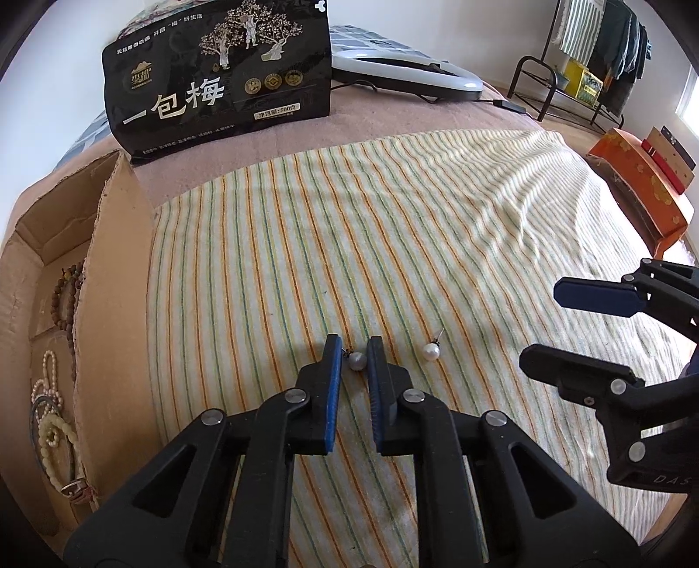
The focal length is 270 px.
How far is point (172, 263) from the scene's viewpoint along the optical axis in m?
0.14

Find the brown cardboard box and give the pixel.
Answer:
(111,261)

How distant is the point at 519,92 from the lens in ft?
4.53

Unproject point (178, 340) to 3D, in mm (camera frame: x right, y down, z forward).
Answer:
(-91, 34, 119)

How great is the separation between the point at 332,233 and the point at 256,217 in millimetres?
51

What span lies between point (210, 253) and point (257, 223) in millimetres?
36

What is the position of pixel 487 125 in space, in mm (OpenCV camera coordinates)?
(172, -189, 268)

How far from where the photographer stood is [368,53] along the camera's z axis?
1.237ft

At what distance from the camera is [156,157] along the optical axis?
0.693ft

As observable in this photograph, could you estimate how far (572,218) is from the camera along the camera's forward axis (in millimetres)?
184

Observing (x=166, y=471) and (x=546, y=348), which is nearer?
(x=166, y=471)

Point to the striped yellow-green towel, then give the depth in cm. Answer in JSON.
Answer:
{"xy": [393, 227], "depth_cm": 16.3}

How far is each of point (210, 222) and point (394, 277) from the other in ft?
0.41

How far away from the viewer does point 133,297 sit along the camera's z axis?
0.11 m

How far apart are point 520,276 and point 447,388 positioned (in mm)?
89

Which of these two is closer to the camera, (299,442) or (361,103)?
(299,442)

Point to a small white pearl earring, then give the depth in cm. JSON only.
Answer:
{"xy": [356, 361], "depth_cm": 11.7}

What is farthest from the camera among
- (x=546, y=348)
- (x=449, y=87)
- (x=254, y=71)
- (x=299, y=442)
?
(x=449, y=87)

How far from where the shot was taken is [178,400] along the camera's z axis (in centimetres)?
10.2

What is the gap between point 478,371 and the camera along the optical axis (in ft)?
0.39
